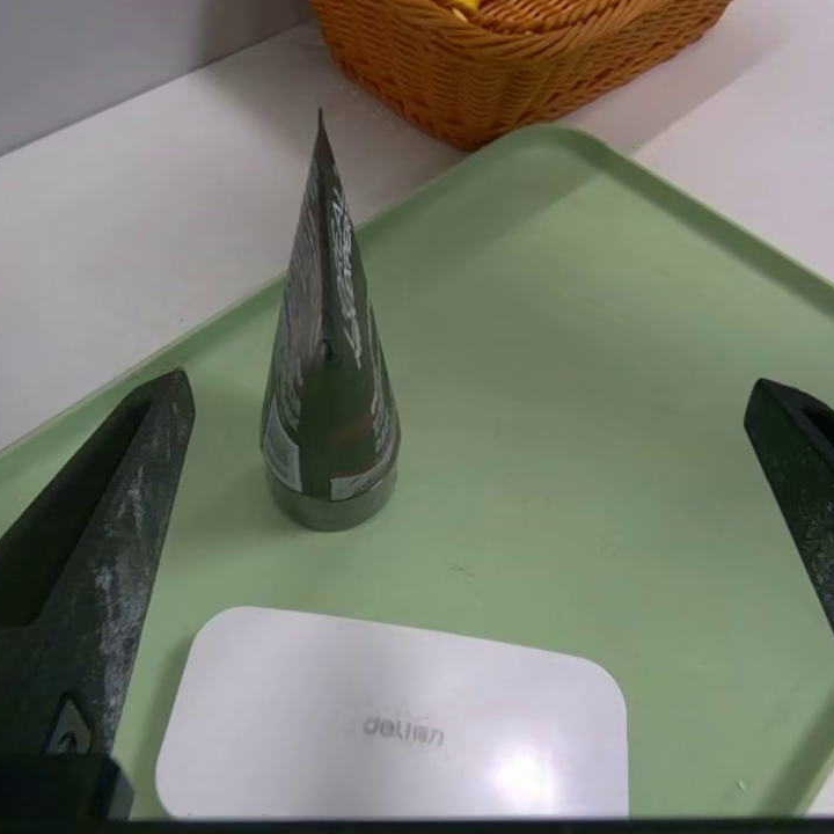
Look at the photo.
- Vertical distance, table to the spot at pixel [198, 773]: 0.028 m
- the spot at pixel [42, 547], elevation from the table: 0.169 m
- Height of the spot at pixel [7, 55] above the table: 0.045 m
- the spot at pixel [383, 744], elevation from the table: 0.032 m
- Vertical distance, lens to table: 0.248 m
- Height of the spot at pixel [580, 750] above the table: 0.028 m
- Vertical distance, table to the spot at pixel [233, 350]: 0.000 m
